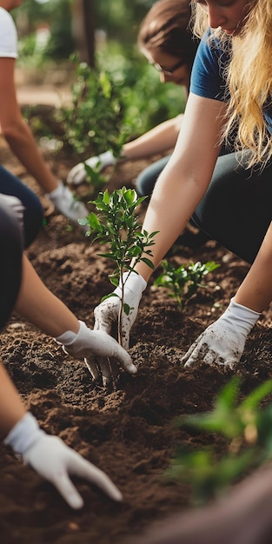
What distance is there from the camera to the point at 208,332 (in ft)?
6.79

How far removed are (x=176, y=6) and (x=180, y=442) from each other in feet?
6.96

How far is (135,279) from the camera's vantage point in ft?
7.27

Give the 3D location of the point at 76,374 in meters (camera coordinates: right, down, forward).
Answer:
(-0.19, 0.33, 2.15)

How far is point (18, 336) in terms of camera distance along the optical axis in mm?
2475

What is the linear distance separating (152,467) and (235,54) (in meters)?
1.22

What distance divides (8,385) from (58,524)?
12.0 inches

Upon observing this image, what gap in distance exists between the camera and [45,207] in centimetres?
398

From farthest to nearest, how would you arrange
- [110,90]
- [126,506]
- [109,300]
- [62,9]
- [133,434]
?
1. [62,9]
2. [110,90]
3. [109,300]
4. [133,434]
5. [126,506]

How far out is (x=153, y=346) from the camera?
2.27 metres

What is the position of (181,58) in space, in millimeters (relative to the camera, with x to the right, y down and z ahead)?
(205, -969, 3045)

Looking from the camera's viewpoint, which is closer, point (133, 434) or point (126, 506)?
point (126, 506)

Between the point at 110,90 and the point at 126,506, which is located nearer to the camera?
the point at 126,506

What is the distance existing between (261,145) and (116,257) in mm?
626

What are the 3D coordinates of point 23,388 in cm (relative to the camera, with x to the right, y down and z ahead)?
(-34, 36, 204)

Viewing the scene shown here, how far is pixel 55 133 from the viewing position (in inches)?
222

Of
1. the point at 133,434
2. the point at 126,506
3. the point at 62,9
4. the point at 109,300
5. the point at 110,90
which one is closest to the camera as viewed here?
the point at 126,506

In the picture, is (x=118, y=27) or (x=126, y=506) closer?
(x=126, y=506)

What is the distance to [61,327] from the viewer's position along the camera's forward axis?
186cm

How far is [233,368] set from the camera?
2.05 m

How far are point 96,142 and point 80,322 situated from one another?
6.64 ft

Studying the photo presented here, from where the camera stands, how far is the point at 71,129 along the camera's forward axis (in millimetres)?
3840

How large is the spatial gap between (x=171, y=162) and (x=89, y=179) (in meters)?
1.06
